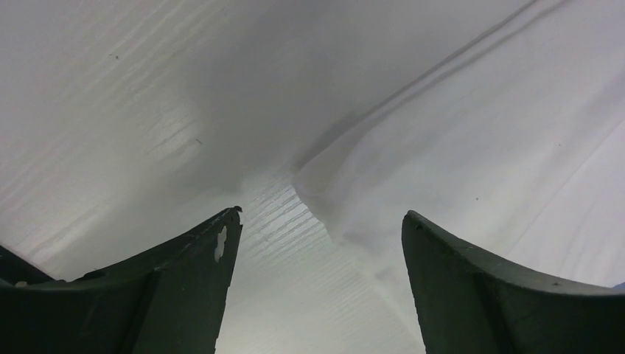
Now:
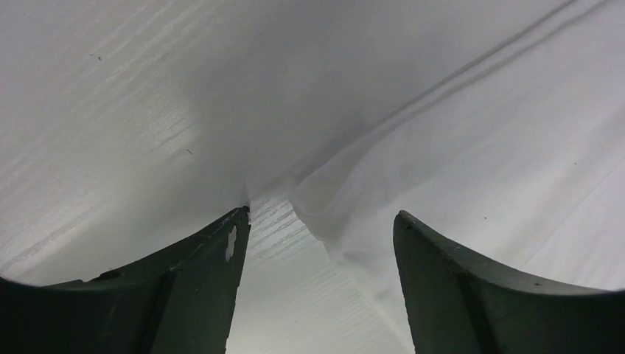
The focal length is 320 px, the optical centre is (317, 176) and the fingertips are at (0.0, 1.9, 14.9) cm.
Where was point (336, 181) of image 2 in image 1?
[335, 165]
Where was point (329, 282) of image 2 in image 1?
[332, 262]
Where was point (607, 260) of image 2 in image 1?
[598, 236]
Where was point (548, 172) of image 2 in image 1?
[535, 153]
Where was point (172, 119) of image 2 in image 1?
[183, 112]
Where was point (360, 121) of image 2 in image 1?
[354, 109]
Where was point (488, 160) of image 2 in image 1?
[477, 142]
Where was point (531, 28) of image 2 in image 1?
[510, 18]
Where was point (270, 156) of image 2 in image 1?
[273, 144]
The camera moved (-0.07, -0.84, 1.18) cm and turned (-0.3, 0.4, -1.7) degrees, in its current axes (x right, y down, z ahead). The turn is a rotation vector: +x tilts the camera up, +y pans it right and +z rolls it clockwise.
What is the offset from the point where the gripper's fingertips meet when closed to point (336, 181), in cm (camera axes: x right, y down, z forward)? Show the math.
In image 1: (335, 165)
Lens distortion: small
Without the rotation = (335, 165) rotated by (0.3, -0.4, 1.7) degrees = (333, 164)
Parallax in y = 164 - 181 = -17 px
Pixels from centre = 164 - 176 = -12 px
Depth = (focal length * move down - pixels from centre * move ahead) / parallax = (320 * (-0.84) - (-12) * 1.18) / (-17) = (-268.8 - (-14.16)) / (-17) = -254.64 / (-17) = 15.0 cm
Right of the camera = (x - centre x) * depth / focal length = (336 - 317) * 15.0 / 320 = 0.9 cm
Down from the camera = (y - centre y) * depth / focal length = (181 - 176) * 15.0 / 320 = 0.2 cm
Offset = (right, down, depth) - fingertips = (0.9, 0.2, 15.0) - (0.0, 1.9, 14.9) = (0.9, -1.7, 0.1) cm
Between the fingers? maybe
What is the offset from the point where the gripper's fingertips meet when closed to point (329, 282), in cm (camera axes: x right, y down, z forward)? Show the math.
In image 1: (332, 262)
Lens distortion: small
Without the rotation = (332, 262) rotated by (0.3, -0.4, 1.7) degrees = (327, 261)
Parallax in y = 261 - 282 = -21 px
Pixels from centre = 261 - 176 = 85 px
Depth = (focal length * move down - pixels from centre * move ahead) / parallax = (320 * (-0.84) - 85 * 1.18) / (-21) = (-268.8 - 100.3) / (-21) = -369.1 / (-21) = 17.6 cm
Right of the camera = (x - centre x) * depth / focal length = (329 - 317) * 17.6 / 320 = 0.7 cm
Down from the camera = (y - centre y) * depth / focal length = (282 - 176) * 17.6 / 320 = 5.8 cm
Offset = (right, down, depth) - fingertips = (0.7, 5.8, 17.6) - (0.0, 1.9, 14.9) = (0.7, 3.9, 2.7) cm
Between the fingers? no
